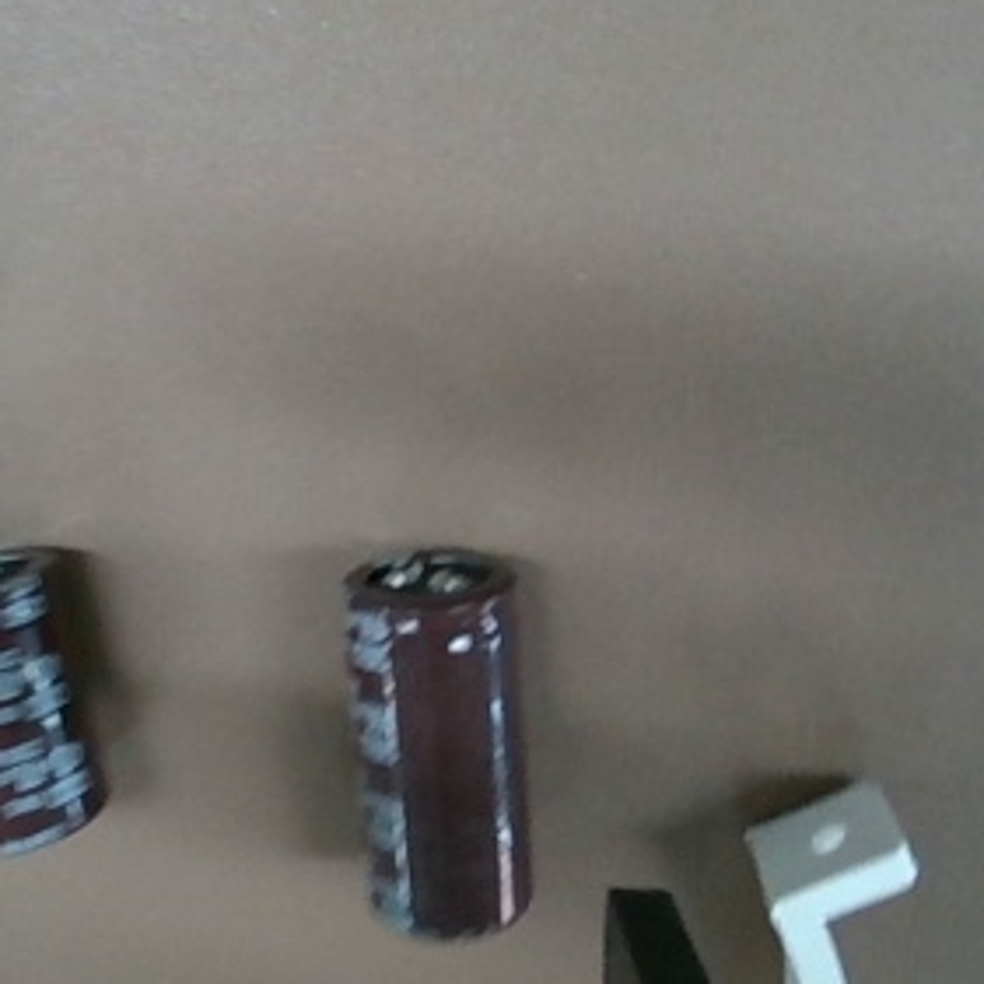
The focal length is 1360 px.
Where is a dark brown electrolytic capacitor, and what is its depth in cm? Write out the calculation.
Position in the image: (428, 614)
Opposite edges: (426, 551), (449, 935)
Size in the image = √((449 - 426)² + (935 - 551)²) = 385 px
Physical size ≈ 6.6 cm
Depth = focal length × physical size / size in the image = 1360 × 6.6 / 385 = 23.3 cm
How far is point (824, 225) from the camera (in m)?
0.227
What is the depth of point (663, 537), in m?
0.241
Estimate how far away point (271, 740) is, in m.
0.253
